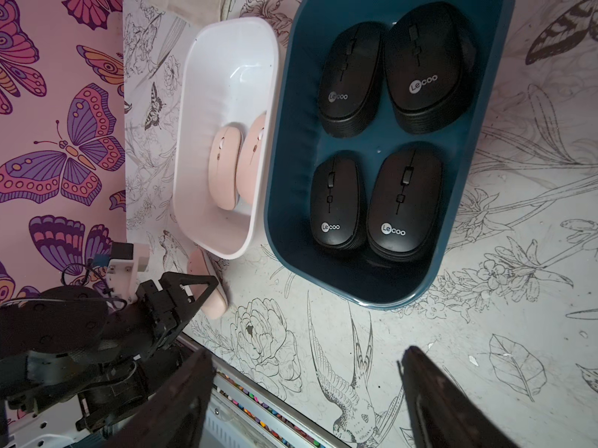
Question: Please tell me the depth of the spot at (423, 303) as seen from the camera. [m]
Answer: about 0.236 meters

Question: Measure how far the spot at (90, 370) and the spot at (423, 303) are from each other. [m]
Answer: about 0.338 meters

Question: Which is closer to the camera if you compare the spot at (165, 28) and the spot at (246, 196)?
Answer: the spot at (246, 196)

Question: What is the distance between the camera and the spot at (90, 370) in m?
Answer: about 0.264 meters

